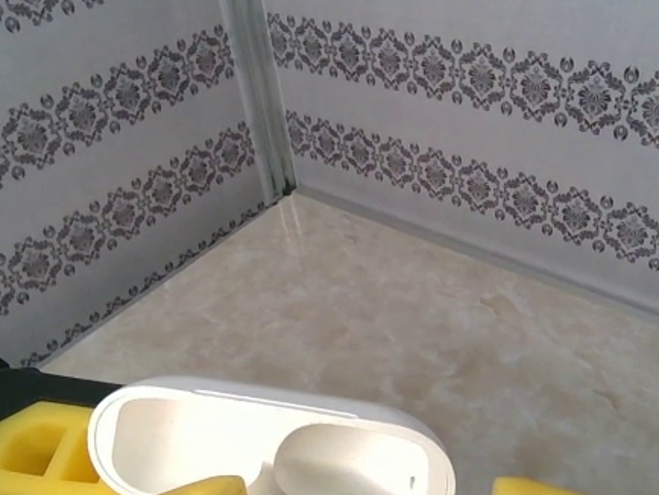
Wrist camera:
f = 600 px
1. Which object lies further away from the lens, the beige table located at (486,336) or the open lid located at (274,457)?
The beige table.
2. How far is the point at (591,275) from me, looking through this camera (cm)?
65.1 cm.
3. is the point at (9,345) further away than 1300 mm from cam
No.
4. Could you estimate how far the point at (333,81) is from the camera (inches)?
30.4 in.
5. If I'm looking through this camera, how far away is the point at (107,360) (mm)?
656 mm.
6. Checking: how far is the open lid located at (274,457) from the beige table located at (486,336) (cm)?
53.9 cm.
